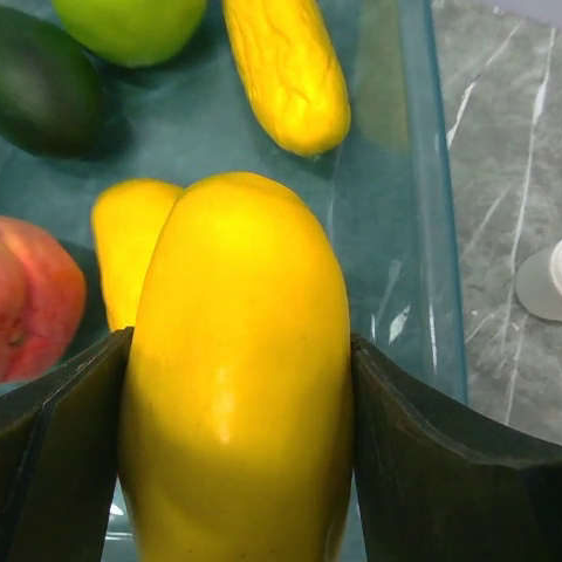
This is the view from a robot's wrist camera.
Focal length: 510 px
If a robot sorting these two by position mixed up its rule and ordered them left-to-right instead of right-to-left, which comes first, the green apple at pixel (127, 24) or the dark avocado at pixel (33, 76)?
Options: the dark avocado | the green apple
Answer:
the dark avocado
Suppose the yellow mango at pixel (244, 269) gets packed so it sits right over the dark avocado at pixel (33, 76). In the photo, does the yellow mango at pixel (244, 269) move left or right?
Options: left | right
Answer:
left
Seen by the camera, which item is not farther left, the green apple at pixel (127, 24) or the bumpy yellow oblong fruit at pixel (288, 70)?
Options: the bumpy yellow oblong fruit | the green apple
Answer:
the bumpy yellow oblong fruit
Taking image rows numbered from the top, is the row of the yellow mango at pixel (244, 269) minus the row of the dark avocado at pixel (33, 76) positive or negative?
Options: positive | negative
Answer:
positive
